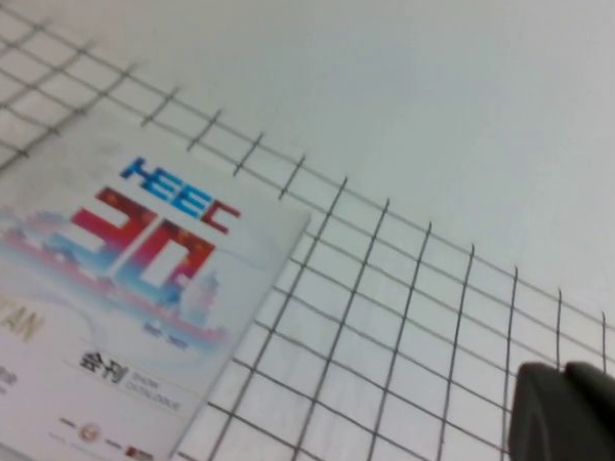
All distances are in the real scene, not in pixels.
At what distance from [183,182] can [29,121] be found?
131mm

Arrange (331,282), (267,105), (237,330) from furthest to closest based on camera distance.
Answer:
(267,105) → (331,282) → (237,330)

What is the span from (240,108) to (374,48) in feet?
0.487

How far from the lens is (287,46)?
55.8cm

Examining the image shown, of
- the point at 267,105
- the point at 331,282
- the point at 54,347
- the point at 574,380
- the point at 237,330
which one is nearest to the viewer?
the point at 574,380

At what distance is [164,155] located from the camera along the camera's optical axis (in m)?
0.534

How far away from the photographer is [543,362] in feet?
1.761

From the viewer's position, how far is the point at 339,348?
46.8 centimetres

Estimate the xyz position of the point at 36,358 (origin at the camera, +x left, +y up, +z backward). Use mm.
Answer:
(161, -76, -372)

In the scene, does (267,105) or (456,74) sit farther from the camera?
(267,105)

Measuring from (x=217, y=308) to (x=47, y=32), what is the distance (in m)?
0.317

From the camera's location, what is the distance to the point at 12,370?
0.362 metres

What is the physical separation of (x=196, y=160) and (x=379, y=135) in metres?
0.169

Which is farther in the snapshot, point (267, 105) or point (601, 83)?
point (267, 105)

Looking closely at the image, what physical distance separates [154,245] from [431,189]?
0.882 ft

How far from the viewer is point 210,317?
438 millimetres

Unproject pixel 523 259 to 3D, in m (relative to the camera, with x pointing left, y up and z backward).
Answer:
(-0.209, -0.028, -0.603)

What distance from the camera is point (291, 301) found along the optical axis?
484mm

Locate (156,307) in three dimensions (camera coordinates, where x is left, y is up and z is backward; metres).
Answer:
(0.103, -0.053, -0.426)

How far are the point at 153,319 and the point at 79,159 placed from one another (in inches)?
6.24

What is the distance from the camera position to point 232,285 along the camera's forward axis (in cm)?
46.6

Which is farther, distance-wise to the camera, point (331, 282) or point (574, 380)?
point (331, 282)

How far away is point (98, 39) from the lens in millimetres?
602
